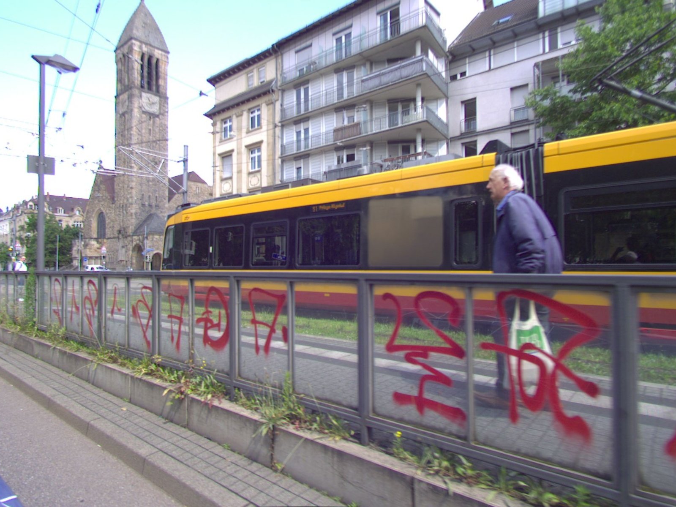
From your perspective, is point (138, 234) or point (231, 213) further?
point (138, 234)

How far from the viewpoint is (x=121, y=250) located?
7312 cm

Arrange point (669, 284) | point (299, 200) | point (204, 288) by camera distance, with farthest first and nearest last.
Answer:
point (204, 288)
point (299, 200)
point (669, 284)

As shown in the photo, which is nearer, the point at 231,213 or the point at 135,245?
the point at 231,213

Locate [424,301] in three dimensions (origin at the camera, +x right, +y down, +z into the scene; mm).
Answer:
(1704, 917, 8466)

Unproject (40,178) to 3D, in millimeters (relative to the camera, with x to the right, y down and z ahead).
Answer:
(-4885, -1201, 6589)

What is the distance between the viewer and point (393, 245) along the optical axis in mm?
8975

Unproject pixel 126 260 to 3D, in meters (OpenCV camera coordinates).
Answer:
(-37.63, 1.13, 72.65)

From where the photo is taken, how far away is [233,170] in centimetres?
3695

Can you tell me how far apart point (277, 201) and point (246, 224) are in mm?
1331

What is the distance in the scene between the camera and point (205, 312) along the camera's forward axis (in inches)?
472

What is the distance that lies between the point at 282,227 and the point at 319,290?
2.89 metres

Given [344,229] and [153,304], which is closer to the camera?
[344,229]

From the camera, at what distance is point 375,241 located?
9.17 meters

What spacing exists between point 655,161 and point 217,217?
34.4 ft

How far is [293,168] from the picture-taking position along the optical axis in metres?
32.8

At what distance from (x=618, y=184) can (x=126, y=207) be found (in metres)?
78.7

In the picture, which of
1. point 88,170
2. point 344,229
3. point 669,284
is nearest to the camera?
point 669,284

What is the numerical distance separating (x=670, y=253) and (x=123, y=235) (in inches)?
3131

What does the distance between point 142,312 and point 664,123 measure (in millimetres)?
12419

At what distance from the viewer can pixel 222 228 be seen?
12.5m

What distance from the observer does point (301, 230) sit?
13.0 m

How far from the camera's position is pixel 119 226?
245 feet
